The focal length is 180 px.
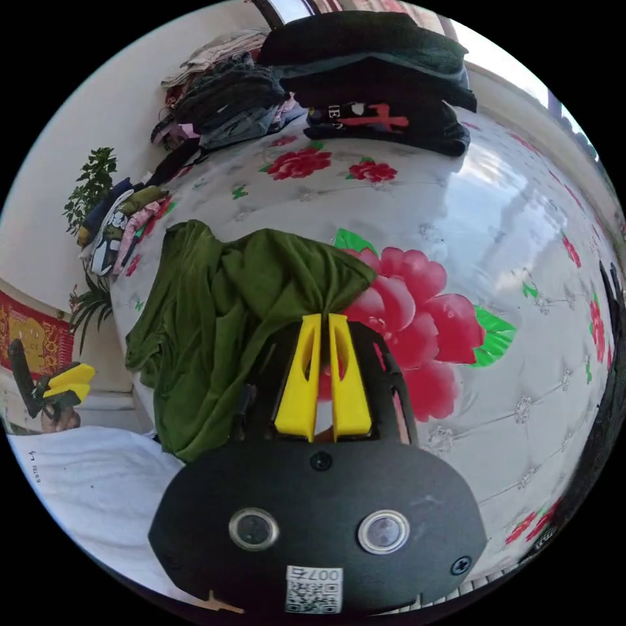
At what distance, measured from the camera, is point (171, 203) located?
0.495 meters

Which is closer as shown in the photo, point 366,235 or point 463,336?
point 463,336

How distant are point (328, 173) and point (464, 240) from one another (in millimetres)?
293

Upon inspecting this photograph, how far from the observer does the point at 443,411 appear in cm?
16.0

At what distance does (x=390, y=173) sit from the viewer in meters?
0.281

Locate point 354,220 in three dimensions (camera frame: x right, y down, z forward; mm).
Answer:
(64, -156, 262)

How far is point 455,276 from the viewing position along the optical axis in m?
0.200

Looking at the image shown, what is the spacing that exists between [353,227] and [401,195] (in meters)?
0.121

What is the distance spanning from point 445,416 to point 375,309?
0.499 ft

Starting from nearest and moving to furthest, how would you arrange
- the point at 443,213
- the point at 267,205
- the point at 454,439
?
the point at 454,439, the point at 443,213, the point at 267,205

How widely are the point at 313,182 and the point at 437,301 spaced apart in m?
0.325

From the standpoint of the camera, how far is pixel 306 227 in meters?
0.278

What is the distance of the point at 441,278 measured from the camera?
204 mm

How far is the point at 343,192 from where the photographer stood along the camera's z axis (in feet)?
0.945

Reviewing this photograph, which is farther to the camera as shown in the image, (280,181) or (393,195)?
(280,181)

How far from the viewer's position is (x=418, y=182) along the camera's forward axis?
0.262 metres

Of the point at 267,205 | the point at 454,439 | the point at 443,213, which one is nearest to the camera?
the point at 454,439

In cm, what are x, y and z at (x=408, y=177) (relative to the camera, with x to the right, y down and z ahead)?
(18.8, -28.1, 27.0)

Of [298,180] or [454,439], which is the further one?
[298,180]

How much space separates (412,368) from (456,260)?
0.166 meters

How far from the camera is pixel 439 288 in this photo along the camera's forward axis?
0.659 feet

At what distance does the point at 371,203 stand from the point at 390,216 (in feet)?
0.145

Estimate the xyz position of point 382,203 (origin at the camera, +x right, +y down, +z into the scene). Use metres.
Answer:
(0.115, -0.193, 0.261)
